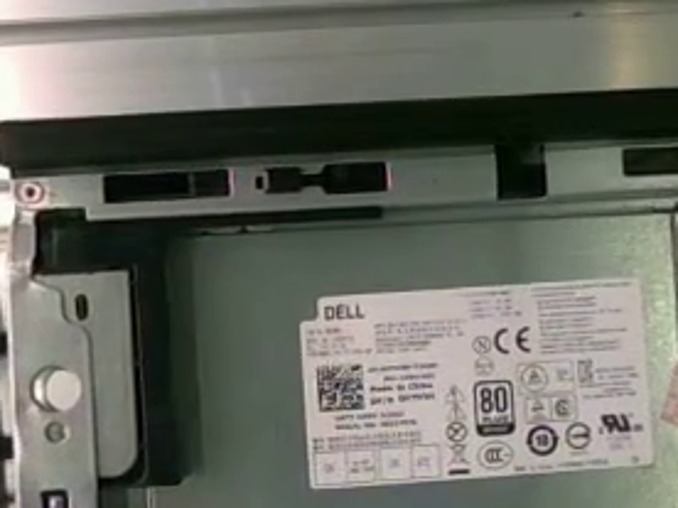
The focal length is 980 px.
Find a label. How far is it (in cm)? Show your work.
Position in the image: (467, 384)
Endpoints: (306, 394), (644, 372)
Apparent span = sqrt((644 - 306)^2 + (394 - 372)^2) = 339 px
Real span: about 7.6 cm
Depth = focal length * real span / apparent span = 980 * 7.6 / 339 = 22.0 cm
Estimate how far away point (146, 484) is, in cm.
20.7
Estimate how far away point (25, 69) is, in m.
0.374
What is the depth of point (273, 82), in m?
0.376
